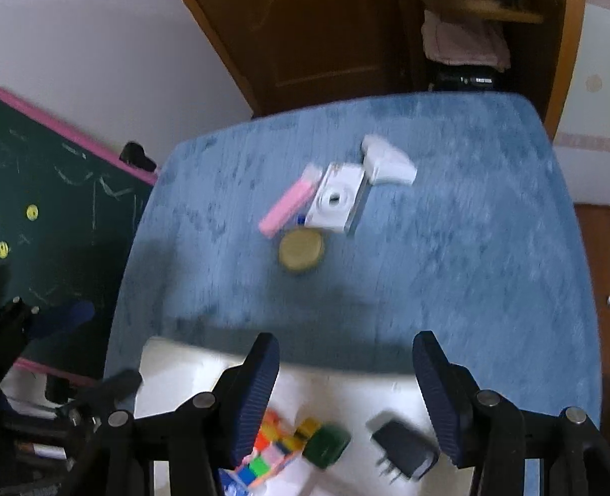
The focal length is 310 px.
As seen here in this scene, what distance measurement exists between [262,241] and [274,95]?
1.29 meters

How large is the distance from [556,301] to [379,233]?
0.647ft

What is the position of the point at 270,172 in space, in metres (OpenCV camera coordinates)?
(-0.050, -0.105, 0.423)

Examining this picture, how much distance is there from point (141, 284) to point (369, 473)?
40.3 cm

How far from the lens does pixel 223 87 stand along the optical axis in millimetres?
1278

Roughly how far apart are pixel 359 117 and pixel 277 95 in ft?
3.88

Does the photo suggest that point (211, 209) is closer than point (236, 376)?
No

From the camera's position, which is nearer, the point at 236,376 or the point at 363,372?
the point at 236,376

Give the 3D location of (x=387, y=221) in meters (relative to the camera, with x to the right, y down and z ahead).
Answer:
(0.087, -0.029, 0.323)

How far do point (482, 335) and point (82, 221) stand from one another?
70.8cm

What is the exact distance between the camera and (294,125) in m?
0.45

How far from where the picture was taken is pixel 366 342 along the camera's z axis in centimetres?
27.7

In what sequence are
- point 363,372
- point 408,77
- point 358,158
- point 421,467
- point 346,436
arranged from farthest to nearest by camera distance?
point 408,77 → point 358,158 → point 363,372 → point 346,436 → point 421,467

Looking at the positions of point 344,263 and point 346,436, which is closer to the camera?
point 346,436

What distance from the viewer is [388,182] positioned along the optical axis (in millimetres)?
342

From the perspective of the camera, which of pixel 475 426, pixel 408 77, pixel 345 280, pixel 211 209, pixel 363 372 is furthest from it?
pixel 408 77

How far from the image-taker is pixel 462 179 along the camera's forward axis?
309mm

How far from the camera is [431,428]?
0.22 m

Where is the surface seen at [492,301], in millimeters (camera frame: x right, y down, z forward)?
(171, 49, 245)

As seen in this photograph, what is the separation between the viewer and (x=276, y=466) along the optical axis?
20.8cm

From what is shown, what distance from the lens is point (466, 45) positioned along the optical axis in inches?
26.57

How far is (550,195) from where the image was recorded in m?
0.26

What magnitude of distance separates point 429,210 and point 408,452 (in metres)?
0.24
